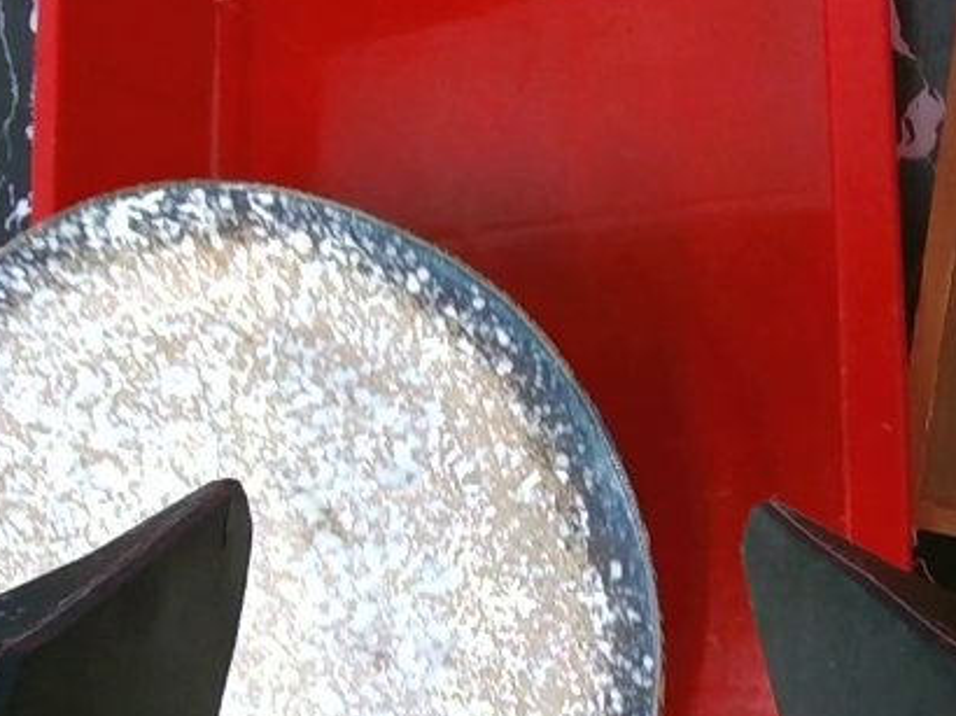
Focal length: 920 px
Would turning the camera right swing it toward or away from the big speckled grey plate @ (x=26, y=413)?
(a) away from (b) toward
a

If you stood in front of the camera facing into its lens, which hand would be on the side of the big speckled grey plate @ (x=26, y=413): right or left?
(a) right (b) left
a

